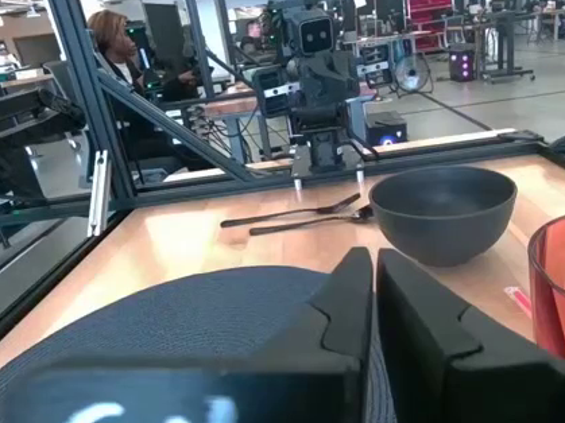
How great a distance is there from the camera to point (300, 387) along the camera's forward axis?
3.4cm

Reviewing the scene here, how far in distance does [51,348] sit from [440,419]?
0.457 m

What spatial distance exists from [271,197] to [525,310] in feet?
1.550

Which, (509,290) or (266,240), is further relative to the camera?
(266,240)

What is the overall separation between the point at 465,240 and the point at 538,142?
1.463ft

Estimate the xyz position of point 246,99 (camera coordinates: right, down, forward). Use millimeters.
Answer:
(-166, -533, 2080)

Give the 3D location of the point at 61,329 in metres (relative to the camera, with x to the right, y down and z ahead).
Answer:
(-0.222, 0.119, 0.470)

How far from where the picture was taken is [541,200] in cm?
55.4

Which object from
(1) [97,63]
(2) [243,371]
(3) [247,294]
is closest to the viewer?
(2) [243,371]

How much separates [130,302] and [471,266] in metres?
0.375

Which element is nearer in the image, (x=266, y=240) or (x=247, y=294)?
(x=247, y=294)

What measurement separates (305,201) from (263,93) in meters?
0.204

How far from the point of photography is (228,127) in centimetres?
211.6

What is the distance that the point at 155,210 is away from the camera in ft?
2.623

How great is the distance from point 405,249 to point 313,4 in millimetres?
387

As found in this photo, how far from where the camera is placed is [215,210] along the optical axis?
74.6 cm

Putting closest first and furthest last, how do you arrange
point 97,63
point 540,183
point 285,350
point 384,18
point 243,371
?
1. point 243,371
2. point 285,350
3. point 540,183
4. point 97,63
5. point 384,18

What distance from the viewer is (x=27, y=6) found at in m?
3.895

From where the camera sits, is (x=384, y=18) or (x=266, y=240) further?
(x=384, y=18)

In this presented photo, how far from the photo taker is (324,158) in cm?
76.2

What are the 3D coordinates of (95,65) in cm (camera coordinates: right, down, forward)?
(-30.0, -23.7, 73.1)

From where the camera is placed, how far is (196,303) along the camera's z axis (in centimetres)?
48.4

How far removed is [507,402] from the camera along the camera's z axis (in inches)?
1.69
